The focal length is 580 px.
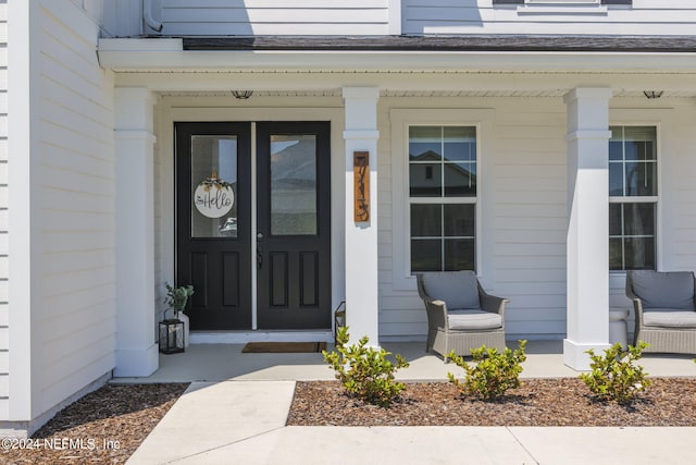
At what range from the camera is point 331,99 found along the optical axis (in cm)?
647

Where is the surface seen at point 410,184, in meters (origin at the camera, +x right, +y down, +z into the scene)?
(0.71, -0.54, 6.55)

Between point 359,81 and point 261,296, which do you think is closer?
point 359,81

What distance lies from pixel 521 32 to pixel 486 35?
0.36 metres

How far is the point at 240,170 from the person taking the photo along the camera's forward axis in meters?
6.50

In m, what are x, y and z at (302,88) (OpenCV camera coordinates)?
(-0.40, -1.28, 5.17)

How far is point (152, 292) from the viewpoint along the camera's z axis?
5.24 meters

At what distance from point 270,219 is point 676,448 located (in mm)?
4402

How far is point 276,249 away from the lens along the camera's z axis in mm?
6504

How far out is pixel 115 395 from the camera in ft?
14.9

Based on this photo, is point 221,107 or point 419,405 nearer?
point 419,405

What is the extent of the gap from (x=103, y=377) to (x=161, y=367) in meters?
0.62

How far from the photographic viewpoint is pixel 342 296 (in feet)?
21.2

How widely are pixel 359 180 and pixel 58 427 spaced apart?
116 inches

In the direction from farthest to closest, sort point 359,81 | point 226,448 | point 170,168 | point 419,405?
point 170,168 > point 359,81 > point 419,405 > point 226,448

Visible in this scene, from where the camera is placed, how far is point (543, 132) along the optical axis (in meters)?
6.55

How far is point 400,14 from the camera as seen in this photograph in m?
5.62

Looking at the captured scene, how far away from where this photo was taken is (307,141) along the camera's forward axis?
21.6 feet

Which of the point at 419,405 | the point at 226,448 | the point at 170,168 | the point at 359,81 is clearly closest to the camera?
the point at 226,448

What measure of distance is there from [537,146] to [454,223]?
129cm

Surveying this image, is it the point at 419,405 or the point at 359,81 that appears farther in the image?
the point at 359,81

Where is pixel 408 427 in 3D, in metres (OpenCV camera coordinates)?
(0.40, 1.29, 3.85)

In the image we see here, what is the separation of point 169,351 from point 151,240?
1360 millimetres
